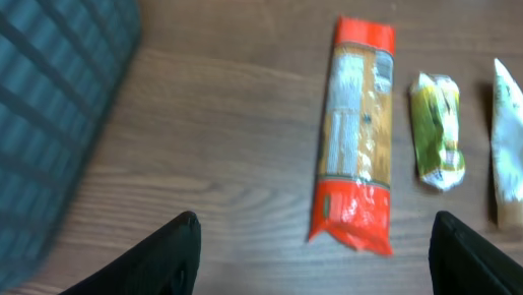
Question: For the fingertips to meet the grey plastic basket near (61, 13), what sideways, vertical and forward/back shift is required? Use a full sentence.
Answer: The fingertips will meet the grey plastic basket after a gripper-frame move of 19.5 cm to the left, 2.9 cm up and 19.4 cm forward.

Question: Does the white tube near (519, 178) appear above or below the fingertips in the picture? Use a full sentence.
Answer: In the picture, the white tube near (519, 178) is above the fingertips.

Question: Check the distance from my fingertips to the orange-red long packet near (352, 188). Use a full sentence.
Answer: The separation between the fingertips and the orange-red long packet measures 26.2 cm.

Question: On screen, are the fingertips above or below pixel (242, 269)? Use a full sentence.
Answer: In the photo, the fingertips are above pixel (242, 269).

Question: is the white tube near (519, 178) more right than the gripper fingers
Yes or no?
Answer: Yes.

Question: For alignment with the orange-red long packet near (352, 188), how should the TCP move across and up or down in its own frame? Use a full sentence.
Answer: In the gripper frame, pointing the fingers straight at the orange-red long packet near (352, 188) calls for a shift of 4.6 cm to the right and 15.3 cm down.

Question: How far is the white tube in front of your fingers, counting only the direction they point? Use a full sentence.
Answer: Counting only the direction the gripper points, the white tube is ahead of the jaw tips by 22.9 cm.

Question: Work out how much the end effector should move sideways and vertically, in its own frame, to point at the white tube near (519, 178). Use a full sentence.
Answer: To center the white tube near (519, 178) on the tool axis, the gripper moves 23.7 cm to the right and 15.7 cm down.

